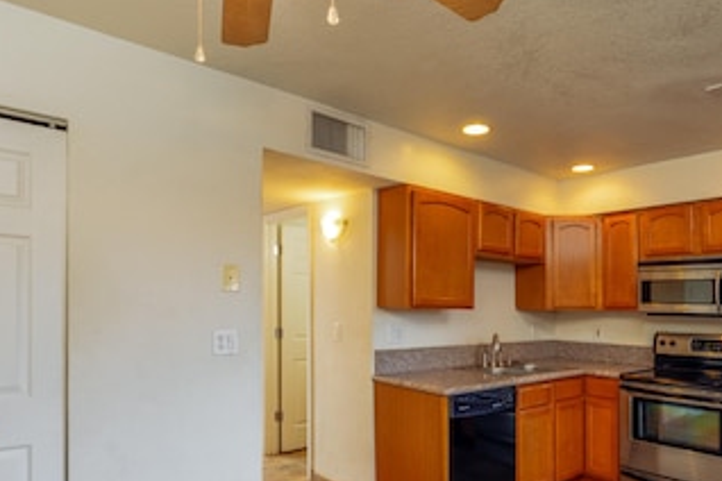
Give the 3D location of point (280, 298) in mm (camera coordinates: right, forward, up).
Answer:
(-713, 4857, -596)

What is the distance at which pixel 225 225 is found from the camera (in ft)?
8.59

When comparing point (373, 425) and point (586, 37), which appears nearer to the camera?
point (586, 37)

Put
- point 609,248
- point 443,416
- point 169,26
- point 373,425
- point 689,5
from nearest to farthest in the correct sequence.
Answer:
point 689,5 < point 169,26 < point 443,416 < point 373,425 < point 609,248

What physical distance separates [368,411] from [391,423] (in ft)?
0.83

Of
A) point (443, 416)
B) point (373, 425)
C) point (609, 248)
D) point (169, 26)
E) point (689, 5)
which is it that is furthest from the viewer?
point (609, 248)

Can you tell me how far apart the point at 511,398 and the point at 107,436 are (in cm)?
227

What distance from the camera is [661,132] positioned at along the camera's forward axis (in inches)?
128

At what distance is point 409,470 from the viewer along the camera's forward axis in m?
2.97

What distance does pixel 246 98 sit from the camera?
2.78 meters

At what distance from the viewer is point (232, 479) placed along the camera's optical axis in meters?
2.46

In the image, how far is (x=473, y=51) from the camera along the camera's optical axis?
237 centimetres

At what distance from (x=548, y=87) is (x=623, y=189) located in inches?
71.0

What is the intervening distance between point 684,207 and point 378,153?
7.45ft

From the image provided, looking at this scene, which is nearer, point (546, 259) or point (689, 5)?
point (689, 5)

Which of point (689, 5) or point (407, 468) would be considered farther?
point (407, 468)

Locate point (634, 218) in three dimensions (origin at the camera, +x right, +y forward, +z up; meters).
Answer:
(2.15, 3.86, 0.14)

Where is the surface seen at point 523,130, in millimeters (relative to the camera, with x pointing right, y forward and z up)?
(1059, 3318, 661)

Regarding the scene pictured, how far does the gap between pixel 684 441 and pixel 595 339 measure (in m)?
1.34

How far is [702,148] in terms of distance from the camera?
3.49m

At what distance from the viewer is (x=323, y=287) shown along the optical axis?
390 cm

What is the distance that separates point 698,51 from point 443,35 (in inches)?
44.4

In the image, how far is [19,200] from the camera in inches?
86.8
